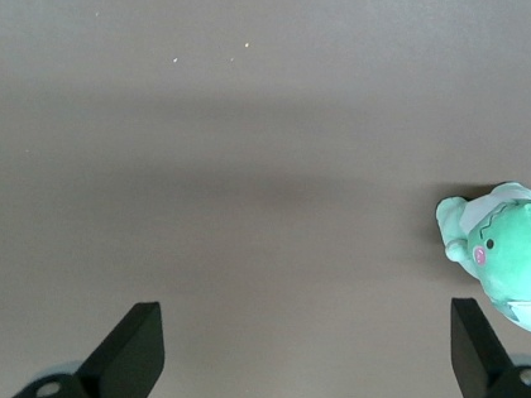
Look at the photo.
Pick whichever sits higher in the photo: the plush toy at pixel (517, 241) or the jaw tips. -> The plush toy at pixel (517, 241).
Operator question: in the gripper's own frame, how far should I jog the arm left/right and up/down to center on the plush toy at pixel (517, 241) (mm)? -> Right 158 mm / down 57 mm.
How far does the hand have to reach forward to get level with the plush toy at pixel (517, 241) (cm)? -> 22.6 cm.
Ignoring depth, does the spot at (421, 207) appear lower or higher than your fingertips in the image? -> Higher.
